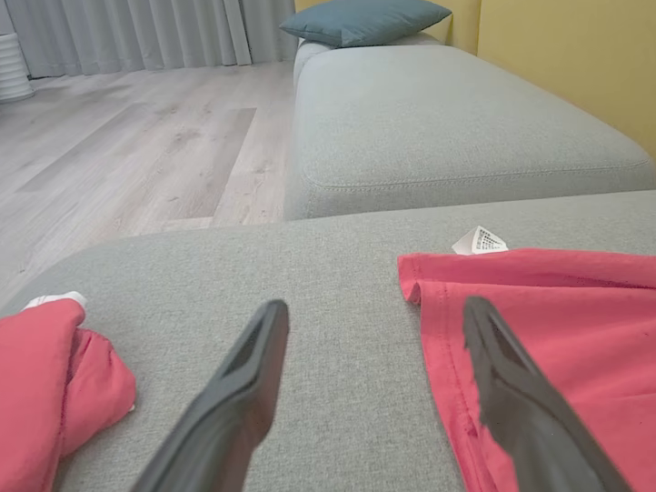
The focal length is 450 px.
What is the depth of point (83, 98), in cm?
261.9
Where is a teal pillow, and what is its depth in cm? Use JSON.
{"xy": [362, 20], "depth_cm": 152.0}
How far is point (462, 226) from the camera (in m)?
0.409
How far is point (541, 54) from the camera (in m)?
1.067
